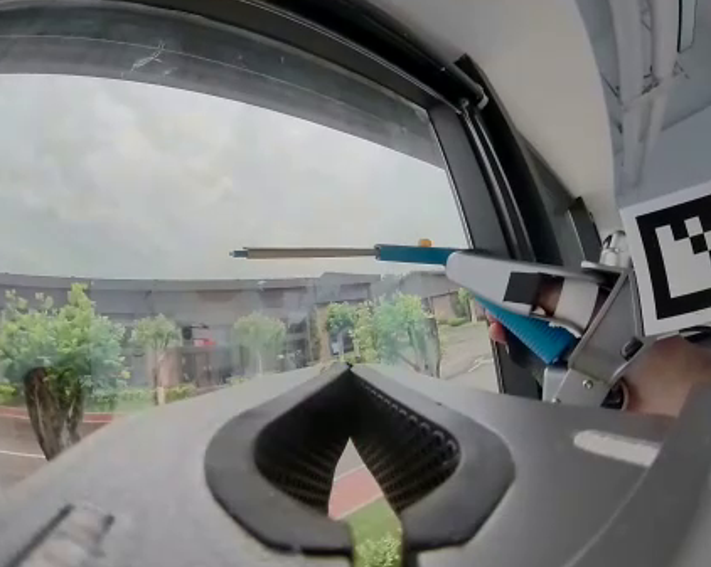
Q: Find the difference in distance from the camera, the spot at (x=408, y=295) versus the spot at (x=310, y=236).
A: 0.066 m
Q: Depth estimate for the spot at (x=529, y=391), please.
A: 0.321 m
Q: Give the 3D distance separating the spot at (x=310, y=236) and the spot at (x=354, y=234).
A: 0.056 m
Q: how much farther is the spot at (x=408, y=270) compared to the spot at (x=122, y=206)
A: 0.170 m
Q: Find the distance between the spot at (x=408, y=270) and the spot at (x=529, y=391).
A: 0.251 m
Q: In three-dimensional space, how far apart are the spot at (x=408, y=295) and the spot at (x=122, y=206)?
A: 0.314 m
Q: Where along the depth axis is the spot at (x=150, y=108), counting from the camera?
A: 0.163 m
